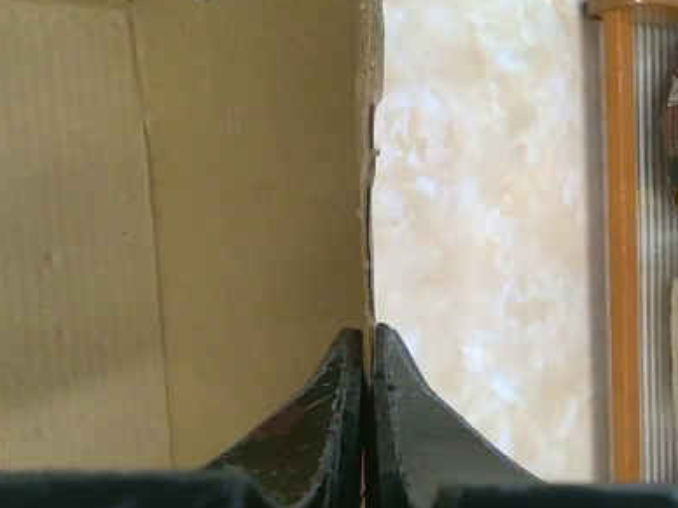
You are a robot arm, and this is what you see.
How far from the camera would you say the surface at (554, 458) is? 36.9 centimetres.
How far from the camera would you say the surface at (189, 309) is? 21.3 centimetres.
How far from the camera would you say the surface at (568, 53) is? 35.8 centimetres.
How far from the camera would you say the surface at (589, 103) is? 37.3 centimetres.
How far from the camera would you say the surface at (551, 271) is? 35.8 centimetres.
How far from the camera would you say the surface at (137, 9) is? 21.0 centimetres.
